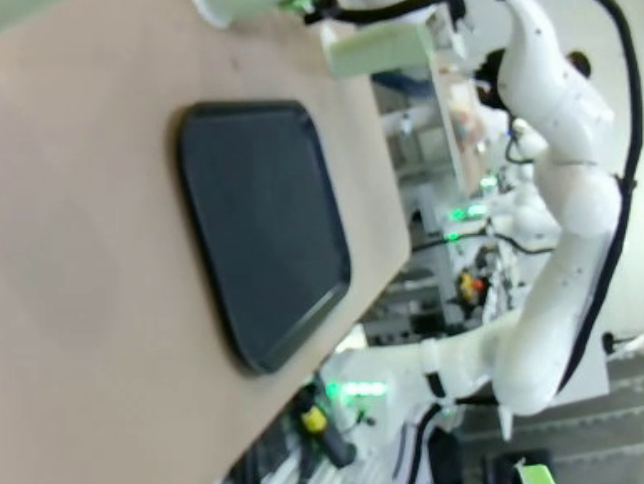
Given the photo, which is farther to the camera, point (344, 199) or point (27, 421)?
point (344, 199)

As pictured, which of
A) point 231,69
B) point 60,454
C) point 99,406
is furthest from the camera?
point 231,69

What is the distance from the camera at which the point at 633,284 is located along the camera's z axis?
4.382 m

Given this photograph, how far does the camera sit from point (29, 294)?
1.098 feet

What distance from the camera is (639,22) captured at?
3.976 m

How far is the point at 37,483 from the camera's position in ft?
1.005

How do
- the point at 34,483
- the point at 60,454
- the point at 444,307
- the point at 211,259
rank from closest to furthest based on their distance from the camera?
the point at 34,483
the point at 60,454
the point at 211,259
the point at 444,307

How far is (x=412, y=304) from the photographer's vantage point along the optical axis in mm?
2811

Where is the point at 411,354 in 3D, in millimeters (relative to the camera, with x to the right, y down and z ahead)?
(159, 199, 1060)

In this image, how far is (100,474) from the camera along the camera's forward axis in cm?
35.4

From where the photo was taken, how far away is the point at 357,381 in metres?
1.072

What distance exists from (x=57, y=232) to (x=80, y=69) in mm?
130

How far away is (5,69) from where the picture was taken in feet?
1.127

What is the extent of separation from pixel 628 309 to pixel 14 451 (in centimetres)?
492.0

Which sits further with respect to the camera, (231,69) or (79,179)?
(231,69)

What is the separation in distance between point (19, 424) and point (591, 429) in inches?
183.32

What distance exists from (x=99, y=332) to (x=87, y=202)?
90 mm

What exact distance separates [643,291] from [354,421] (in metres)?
4.162

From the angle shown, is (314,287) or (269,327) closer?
(269,327)

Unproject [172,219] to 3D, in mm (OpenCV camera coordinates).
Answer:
(-122, -19, 488)

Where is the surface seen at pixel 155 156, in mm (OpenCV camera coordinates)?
(-136, -71, 483)

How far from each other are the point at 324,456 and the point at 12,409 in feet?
2.449

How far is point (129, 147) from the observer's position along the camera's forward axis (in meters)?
0.453
